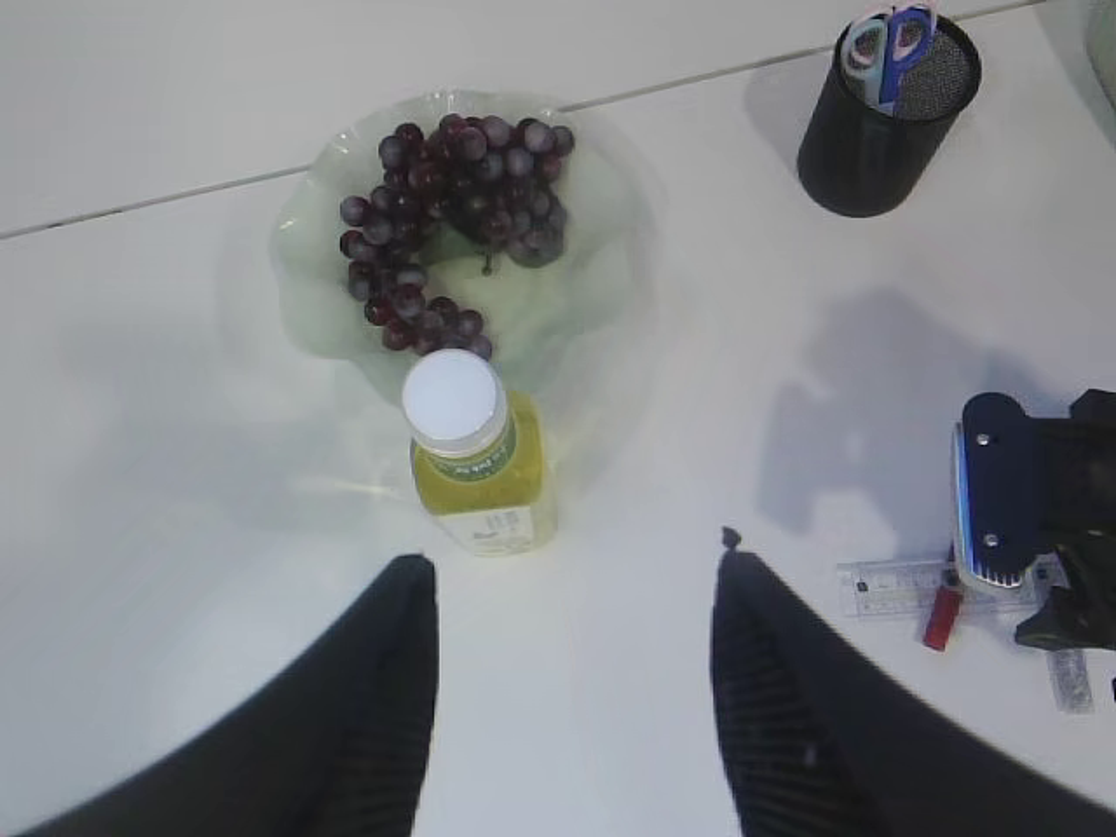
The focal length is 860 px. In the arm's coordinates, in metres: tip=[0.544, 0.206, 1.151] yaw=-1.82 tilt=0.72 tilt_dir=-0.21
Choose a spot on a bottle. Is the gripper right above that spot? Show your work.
Bottle: pixel (478, 466)
Going straight down, the gripper lands at: (587, 687)
Error right in the image: about -0.045 m
Error up in the image: about 0.083 m
Image right, in the arm's axes = (cos(yaw), sin(yaw)) = (cos(-1.82), sin(-1.82)) = (-0.247, -0.969)
Image up, in the arm's axes = (-sin(yaw), cos(yaw)) = (0.969, -0.247)
Move = error right * image right + error up * image up = -0.045 * (-0.247, -0.969) + 0.083 * (0.969, -0.247) = (0.092, 0.023) m
Goal = tip + move = (0.544, 0.206) + (0.092, 0.023) = (0.636, 0.229) m
Distance to move = sqrt(0.092^2 + 0.023^2) = 0.095 m
Lined up (within 0.02 m)? 0.095 >= 0.02, so no
